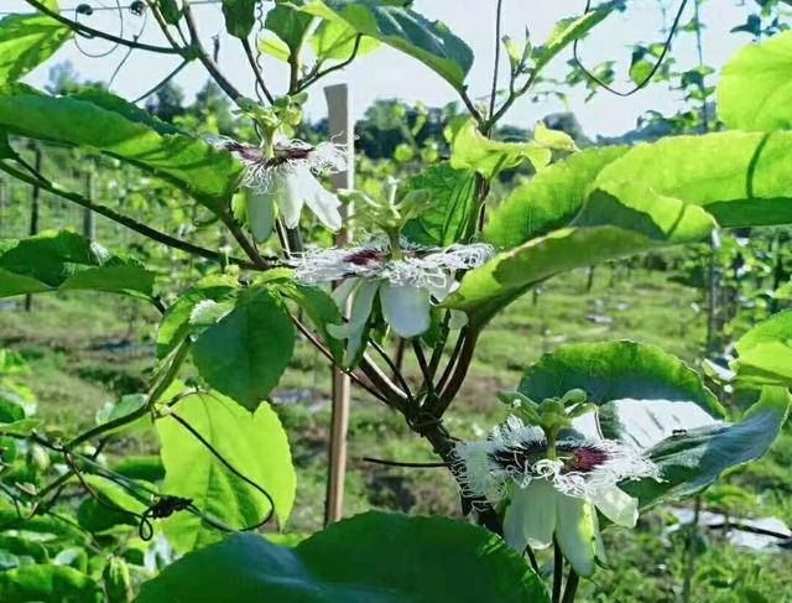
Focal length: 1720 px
**Question:** Do you know how wide the flower petal at (577, 533) is in millimetres? A rough figure will do.
**Answer:** 14 millimeters

**Question:** Is the white passion flower at (553, 488) or is the large green leaf at (658, 414) the farther one from the camera?
A: the large green leaf B: the white passion flower
**Answer:** A: the large green leaf

